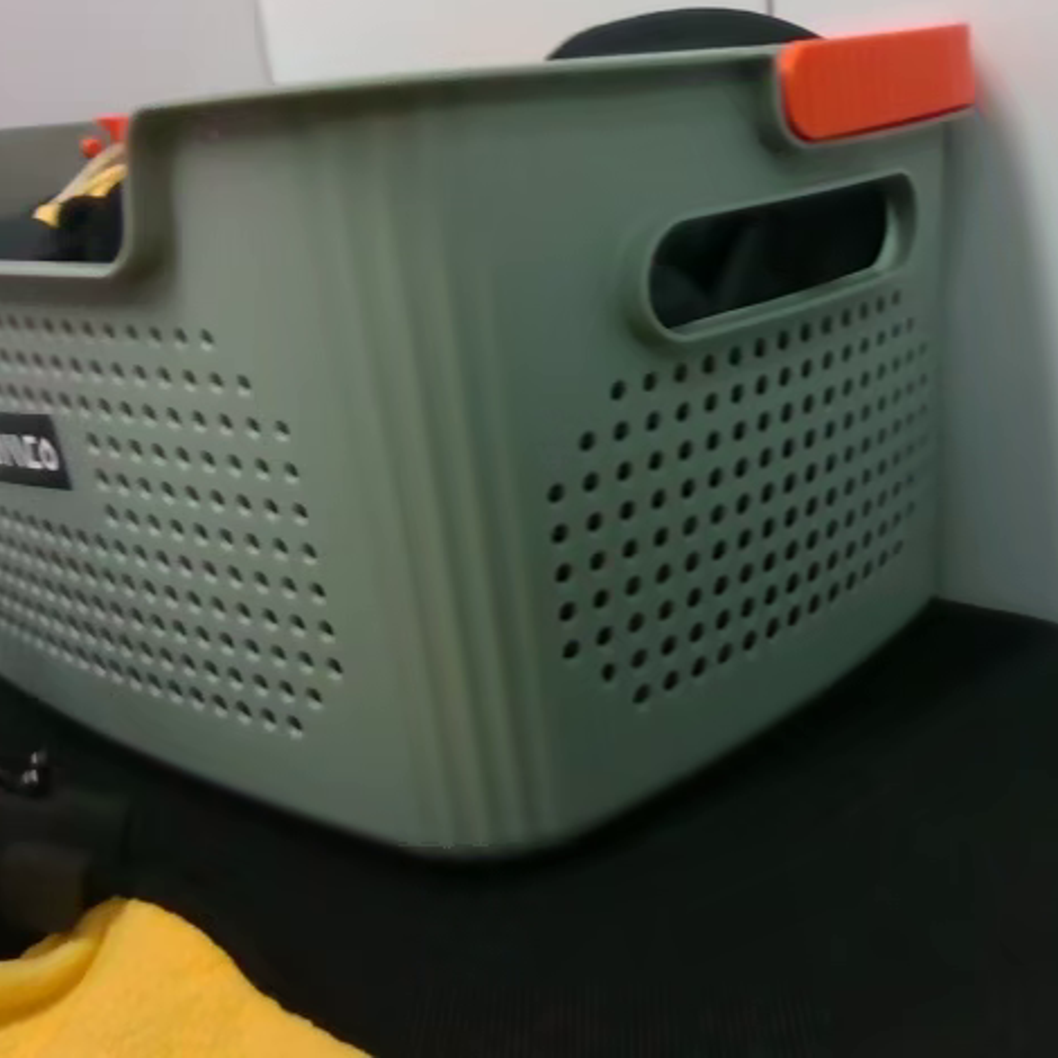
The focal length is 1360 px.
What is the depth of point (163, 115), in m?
0.309
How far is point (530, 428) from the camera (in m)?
0.343
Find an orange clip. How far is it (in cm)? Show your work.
Location: (872, 79)
Edge pixels: (869, 35), (883, 129)
Size in the image = √((883 − 869)² + (129 − 35)²) = 95 px
Actual size ≈ 2.7 cm
Depth = focal length × actual size / size in the image = 1360 × 2.7 / 95 = 38.7 cm
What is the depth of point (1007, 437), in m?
0.525
